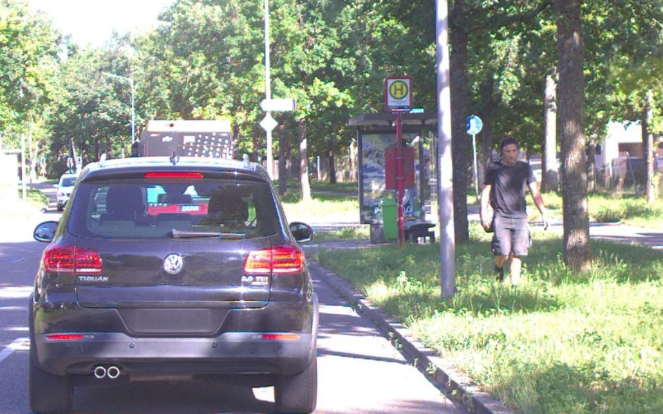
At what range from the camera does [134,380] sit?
13261 mm

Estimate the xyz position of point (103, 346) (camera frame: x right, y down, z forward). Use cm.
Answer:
(-135, 82, 1299)

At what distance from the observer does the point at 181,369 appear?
42.8ft

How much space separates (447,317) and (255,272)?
7.95 m

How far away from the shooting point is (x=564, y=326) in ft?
61.9

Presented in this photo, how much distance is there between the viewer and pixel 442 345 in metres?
18.7

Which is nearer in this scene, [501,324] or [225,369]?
[225,369]

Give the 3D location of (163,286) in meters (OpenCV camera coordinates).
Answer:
(-0.99, 0.47, 13.06)

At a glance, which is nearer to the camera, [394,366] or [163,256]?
[163,256]

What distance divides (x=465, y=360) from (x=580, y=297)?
596 cm

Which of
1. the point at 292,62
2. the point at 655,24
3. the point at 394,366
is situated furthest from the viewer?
the point at 292,62

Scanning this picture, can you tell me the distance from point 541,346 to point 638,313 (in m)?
4.63

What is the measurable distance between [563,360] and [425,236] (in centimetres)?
2452

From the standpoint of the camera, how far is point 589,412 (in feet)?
40.8

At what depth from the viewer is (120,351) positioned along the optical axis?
12.9 m

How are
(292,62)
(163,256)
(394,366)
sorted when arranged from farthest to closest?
(292,62)
(394,366)
(163,256)

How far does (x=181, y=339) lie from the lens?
512 inches

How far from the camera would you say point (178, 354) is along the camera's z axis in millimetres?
12981

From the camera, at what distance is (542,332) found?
1799 cm

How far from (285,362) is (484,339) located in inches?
206

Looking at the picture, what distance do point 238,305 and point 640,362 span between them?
130 inches

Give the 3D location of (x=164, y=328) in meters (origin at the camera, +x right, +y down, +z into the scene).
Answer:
(-0.99, 0.72, 13.02)

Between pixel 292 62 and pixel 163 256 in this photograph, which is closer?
pixel 163 256
